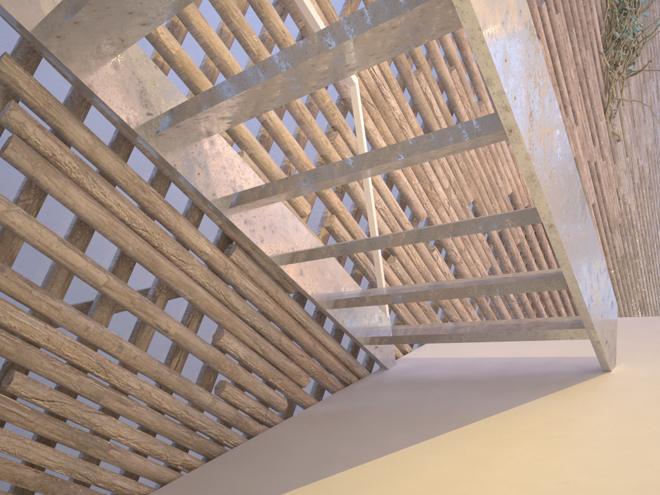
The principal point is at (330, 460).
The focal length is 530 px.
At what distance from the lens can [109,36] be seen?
700 millimetres

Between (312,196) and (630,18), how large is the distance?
2.72m

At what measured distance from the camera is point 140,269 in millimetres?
2588

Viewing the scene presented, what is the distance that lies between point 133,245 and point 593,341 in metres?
0.80

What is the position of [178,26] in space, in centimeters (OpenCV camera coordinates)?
(-26, -74, 91)

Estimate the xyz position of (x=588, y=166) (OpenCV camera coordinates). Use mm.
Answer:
(1289, -1465, 2642)

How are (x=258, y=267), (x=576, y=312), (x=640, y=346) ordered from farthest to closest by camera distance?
(x=576, y=312) > (x=640, y=346) > (x=258, y=267)

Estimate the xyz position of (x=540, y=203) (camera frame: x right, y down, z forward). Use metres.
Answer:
(0.27, -0.33, 0.68)

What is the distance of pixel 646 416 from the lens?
0.81 metres

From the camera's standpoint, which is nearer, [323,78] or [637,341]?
[323,78]

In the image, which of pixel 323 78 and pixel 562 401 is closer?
pixel 323 78

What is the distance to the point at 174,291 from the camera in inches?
36.1

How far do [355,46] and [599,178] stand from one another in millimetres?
2801

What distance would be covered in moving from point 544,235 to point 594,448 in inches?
71.5

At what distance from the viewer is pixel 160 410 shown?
2.99ft

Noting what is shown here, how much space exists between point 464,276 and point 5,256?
1357 mm

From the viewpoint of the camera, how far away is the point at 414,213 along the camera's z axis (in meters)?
1.46

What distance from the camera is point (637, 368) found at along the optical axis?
101 centimetres

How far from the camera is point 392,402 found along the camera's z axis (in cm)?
110

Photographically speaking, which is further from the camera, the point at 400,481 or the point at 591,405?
the point at 591,405

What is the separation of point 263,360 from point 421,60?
0.97 meters

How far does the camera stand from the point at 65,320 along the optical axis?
762 millimetres

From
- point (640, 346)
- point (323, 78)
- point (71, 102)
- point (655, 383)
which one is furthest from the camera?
point (640, 346)
